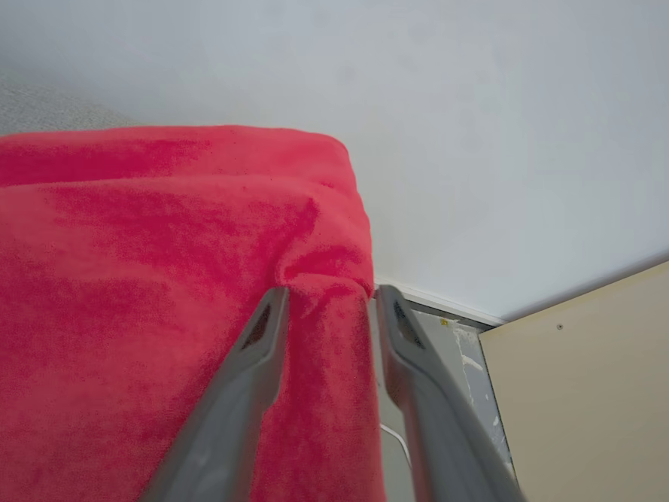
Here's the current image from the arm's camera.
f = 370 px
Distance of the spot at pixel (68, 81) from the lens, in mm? 374 millimeters.
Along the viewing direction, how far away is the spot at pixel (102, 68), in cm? 36.8 centimeters.
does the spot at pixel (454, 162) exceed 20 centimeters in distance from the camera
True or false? True.
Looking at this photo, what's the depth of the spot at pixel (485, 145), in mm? 443 millimeters.
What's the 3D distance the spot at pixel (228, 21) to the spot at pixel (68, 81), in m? 0.173 meters.
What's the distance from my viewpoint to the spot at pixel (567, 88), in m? 0.391 meters.
